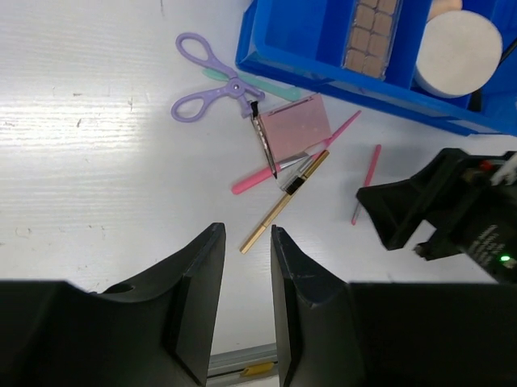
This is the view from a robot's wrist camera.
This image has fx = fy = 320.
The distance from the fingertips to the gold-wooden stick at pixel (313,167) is 232mm.
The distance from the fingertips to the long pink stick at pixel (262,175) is 202mm.
